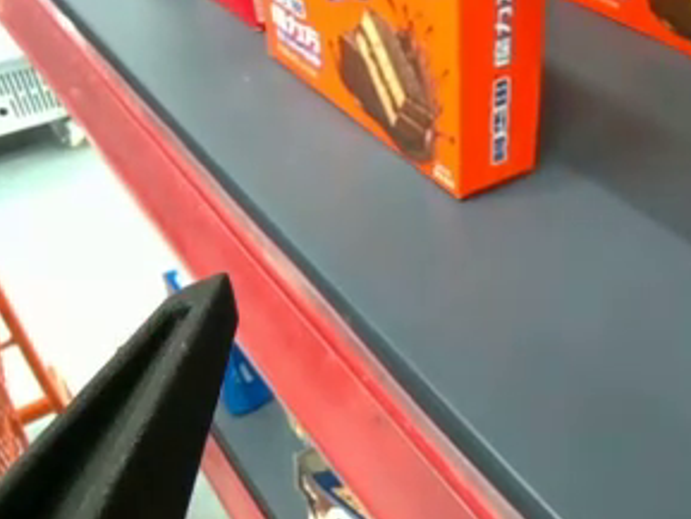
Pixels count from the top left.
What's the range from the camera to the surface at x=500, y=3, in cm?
~30.1 centimetres
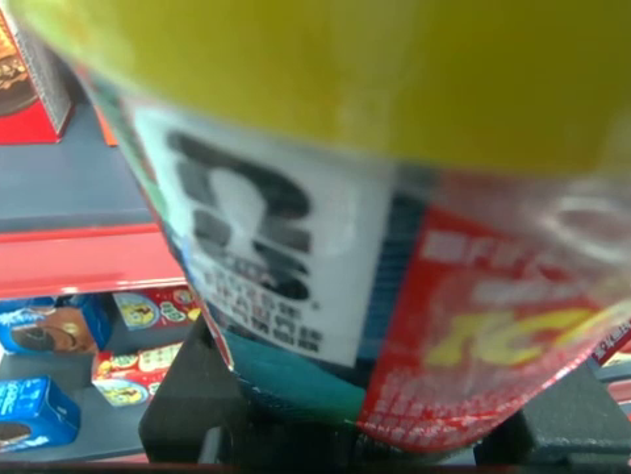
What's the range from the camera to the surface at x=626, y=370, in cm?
~66.3 centimetres
